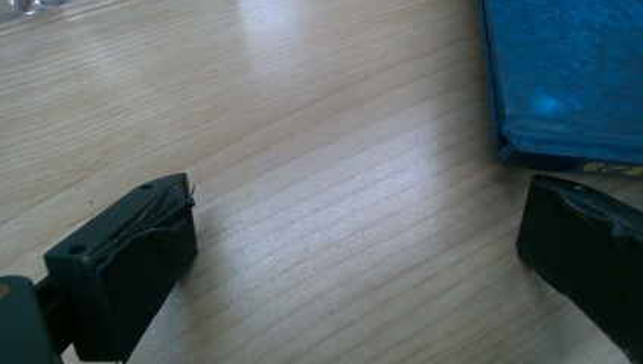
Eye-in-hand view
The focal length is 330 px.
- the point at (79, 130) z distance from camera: 11.3cm
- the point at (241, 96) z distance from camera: 11.8cm
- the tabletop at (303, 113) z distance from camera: 11.5cm
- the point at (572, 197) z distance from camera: 7.0cm
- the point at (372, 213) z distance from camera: 10.0cm
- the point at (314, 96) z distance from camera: 11.8cm
